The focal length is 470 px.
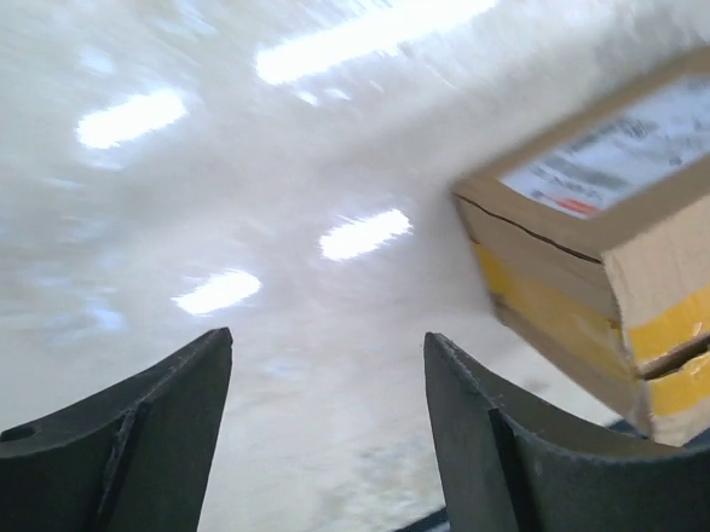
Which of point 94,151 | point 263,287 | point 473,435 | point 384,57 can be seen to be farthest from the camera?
point 263,287

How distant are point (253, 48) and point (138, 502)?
226mm

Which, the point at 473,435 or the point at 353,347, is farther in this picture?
the point at 353,347

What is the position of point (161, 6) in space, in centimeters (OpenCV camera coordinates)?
(-9.6, -12.8, 22.9)

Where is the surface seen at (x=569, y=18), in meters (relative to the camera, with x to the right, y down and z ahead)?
(0.130, -0.150, 0.282)

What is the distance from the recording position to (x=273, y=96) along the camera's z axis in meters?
0.255

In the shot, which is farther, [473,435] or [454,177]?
[454,177]

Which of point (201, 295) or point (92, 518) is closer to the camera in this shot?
point (92, 518)

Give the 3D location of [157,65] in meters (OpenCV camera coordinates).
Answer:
(-0.100, -0.102, 0.237)

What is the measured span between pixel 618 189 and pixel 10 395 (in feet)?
1.113

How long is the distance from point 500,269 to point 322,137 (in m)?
0.130

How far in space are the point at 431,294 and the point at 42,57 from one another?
0.253 m

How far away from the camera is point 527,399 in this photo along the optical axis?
9.1cm

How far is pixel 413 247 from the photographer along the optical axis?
30.4 cm

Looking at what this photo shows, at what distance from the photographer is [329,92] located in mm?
261

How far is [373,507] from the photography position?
0.366 metres

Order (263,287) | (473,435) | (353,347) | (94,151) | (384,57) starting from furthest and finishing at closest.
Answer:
(353,347) > (263,287) > (384,57) > (94,151) > (473,435)

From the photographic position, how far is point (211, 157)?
257 millimetres

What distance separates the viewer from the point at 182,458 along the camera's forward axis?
0.103m

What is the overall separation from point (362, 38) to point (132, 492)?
0.803 ft

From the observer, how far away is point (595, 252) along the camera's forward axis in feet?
0.581

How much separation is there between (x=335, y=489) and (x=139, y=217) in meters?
0.239

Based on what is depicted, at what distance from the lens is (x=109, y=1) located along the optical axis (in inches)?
8.78
